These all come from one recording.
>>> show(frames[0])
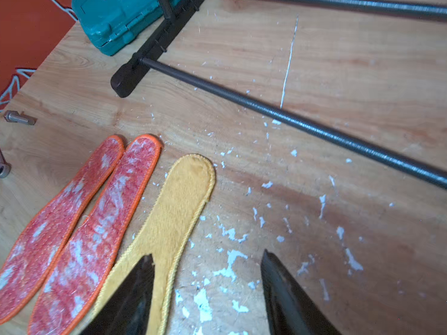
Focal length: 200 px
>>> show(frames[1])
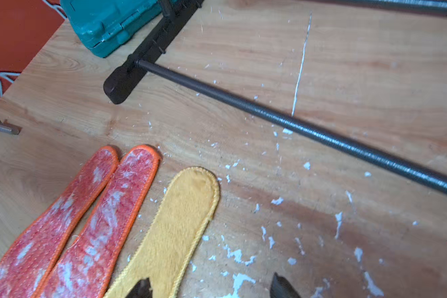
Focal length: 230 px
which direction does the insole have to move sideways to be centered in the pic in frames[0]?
right
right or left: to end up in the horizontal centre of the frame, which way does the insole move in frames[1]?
right
